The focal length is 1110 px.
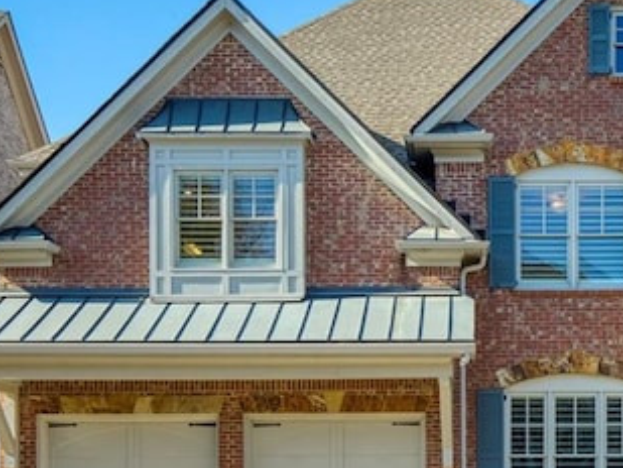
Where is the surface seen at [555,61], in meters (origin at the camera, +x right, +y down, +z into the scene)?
(3.93, -2.79, 17.84)

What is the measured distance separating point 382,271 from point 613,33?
5.44m

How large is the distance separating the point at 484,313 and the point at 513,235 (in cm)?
134

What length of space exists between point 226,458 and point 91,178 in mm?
4734

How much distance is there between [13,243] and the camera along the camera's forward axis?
17.1 m

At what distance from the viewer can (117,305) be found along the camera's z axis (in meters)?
16.8

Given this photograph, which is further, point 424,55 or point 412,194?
point 424,55

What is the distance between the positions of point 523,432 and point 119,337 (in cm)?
634

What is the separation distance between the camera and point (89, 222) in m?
17.4

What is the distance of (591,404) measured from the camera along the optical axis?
17132mm

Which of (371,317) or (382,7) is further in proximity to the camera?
(382,7)

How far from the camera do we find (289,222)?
1695cm

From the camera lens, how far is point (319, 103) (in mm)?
17256

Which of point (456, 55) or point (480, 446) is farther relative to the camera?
point (456, 55)

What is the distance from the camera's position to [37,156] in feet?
65.0

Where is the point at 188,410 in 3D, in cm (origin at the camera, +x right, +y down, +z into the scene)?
(-185, 267, 1707)

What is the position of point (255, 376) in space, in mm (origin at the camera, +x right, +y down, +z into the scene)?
(-791, 2010, 15854)

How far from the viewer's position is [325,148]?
1726 centimetres

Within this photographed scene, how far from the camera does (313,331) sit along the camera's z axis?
15659 millimetres

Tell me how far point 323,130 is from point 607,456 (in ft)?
22.1

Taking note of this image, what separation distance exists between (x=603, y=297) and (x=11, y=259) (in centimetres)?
913
